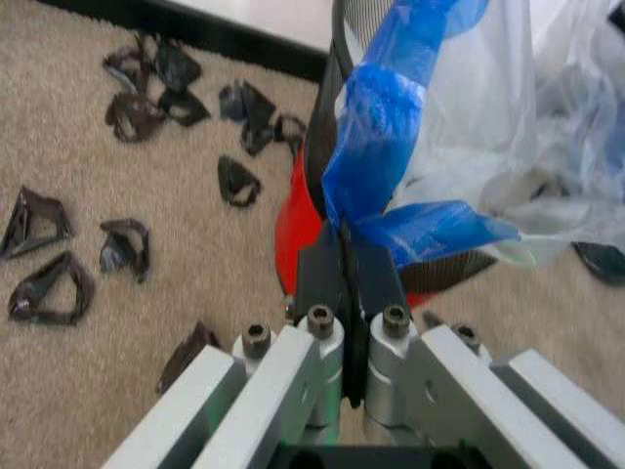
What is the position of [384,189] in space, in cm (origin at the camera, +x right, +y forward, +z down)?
(3.0, 13.0, -1.4)

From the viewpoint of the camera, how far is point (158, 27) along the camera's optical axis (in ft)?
1.54

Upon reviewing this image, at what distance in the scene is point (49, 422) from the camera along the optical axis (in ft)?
0.93

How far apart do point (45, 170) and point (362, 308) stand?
1.365 feet

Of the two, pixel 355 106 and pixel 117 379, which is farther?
pixel 117 379

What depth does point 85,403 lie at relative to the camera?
0.30m

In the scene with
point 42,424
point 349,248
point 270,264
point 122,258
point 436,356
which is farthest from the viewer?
point 270,264

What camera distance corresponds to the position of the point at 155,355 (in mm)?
335

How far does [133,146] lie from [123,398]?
0.758 feet

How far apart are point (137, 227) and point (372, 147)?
0.33 m

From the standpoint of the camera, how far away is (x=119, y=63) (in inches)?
17.22

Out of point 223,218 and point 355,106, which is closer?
point 355,106

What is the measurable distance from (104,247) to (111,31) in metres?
0.26

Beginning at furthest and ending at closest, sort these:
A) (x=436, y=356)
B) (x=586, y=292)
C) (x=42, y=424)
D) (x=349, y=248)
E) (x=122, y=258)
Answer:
(x=586, y=292), (x=122, y=258), (x=42, y=424), (x=349, y=248), (x=436, y=356)

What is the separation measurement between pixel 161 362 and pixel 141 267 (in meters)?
0.08

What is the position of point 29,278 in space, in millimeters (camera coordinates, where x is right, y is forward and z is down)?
(-278, 311, 33)

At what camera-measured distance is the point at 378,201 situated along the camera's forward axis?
0.433ft

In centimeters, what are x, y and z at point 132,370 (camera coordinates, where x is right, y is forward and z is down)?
(-18.2, 32.2, 10.4)

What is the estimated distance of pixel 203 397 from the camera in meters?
0.07

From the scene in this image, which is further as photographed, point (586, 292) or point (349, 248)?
point (586, 292)

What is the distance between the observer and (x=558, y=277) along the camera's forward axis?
665 mm

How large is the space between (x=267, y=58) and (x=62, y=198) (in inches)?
13.17

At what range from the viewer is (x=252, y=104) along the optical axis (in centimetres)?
50.5
